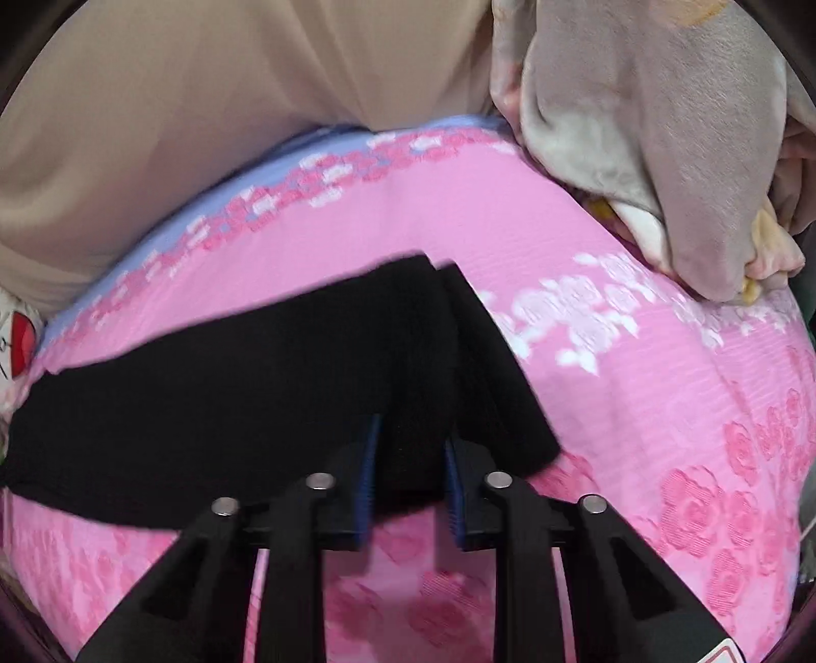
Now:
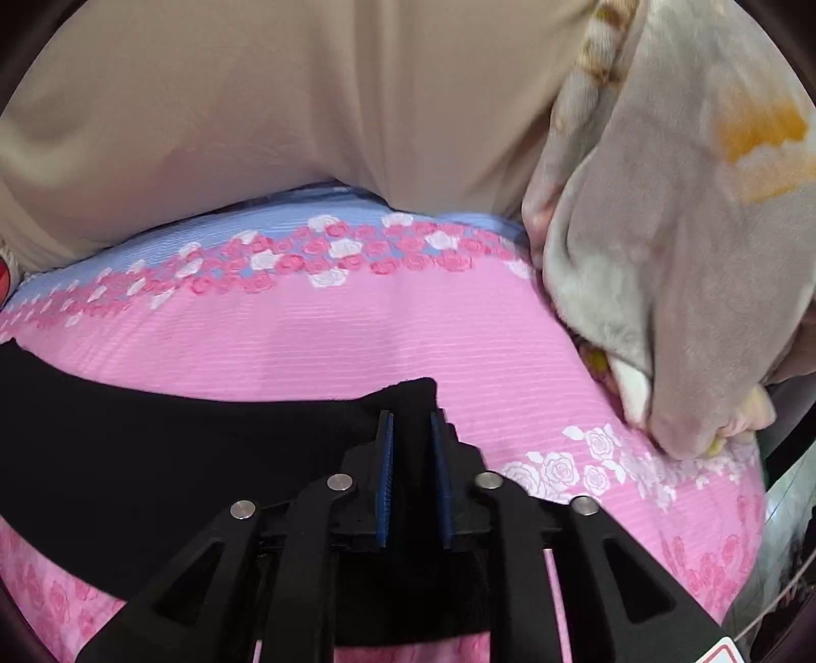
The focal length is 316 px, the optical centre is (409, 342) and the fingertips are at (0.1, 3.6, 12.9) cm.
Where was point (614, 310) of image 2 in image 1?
[601, 157]
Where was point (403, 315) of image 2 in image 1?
[398, 205]
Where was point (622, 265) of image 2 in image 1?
[598, 116]
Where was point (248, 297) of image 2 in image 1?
[254, 234]
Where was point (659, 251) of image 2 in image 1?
[628, 94]
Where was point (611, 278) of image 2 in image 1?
[590, 129]
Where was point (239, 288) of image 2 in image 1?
[246, 230]
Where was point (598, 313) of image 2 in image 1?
[587, 162]
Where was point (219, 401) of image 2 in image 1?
[237, 308]
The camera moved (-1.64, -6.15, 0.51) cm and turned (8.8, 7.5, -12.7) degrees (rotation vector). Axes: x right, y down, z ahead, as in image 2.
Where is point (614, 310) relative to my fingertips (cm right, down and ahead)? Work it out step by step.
In image 1: (601, 157)
Lens distortion: too large to triangulate
Estimated depth ≈ 24.4 cm
Right of the camera ≈ 18.7 cm
Down from the camera ≈ -3.0 cm
Offset = (right, down, depth) - fingertips = (18.7, -3.0, 24.4) - (0.1, 3.6, 12.9) = (18.6, -6.6, 11.5) cm
Between the fingers? no
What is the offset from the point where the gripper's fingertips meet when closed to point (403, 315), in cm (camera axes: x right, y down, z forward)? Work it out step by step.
In image 1: (398, 205)
Lens distortion: too large to triangulate
Estimated depth ≈ 26.0 cm
Right of the camera = (x - centre x) * depth / focal length = (403 - 409) * 26.0 / 316 = -0.5 cm
Down from the camera = (y - centre y) * depth / focal length = (315 - 342) * 26.0 / 316 = -2.2 cm
Offset = (right, down, depth) - fingertips = (-0.5, -2.2, 26.0) - (0.1, 3.6, 12.9) = (-0.6, -5.8, 13.1) cm
Between the fingers? no
